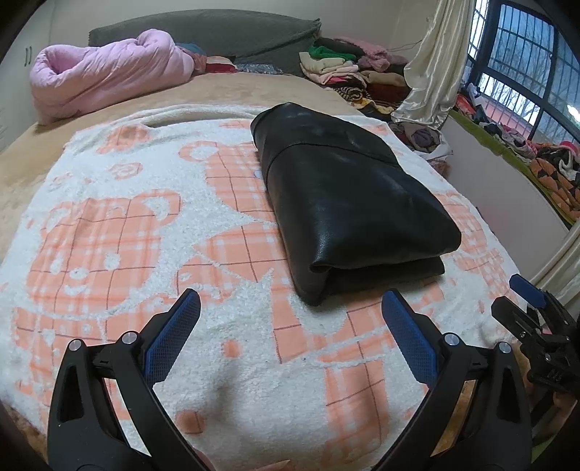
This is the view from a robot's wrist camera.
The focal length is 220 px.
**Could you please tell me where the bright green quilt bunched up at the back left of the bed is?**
The quilt bunched up at the back left is pink, not green.

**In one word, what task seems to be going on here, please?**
Folding

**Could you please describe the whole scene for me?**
A shiny black item that looks like folded leather lies on a white and orange patterned blanket spread over a bed. Behind it are a bunched-up pink quilt, a grey cushion or headboard and piles of folded clothes, with a window and a pale curtain to the right. Black and blue robotic grippers reach in from the bottom and the right side.

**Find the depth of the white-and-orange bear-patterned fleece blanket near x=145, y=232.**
224 mm.

